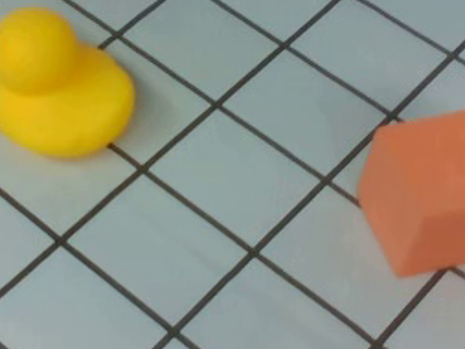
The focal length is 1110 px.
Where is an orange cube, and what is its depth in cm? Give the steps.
Pixel: (440, 190)
Opposite edges: (424, 117), (461, 265)
Span in the image = √((461 - 424)² + (265 - 117)²) = 153 px
Real span ≈ 5.0 cm
Distance = focal length · real span / span in the image = 1110 · 5.0 / 153 = 36.3 cm
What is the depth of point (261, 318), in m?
0.346
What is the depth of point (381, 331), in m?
0.345
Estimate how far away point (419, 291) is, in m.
0.354
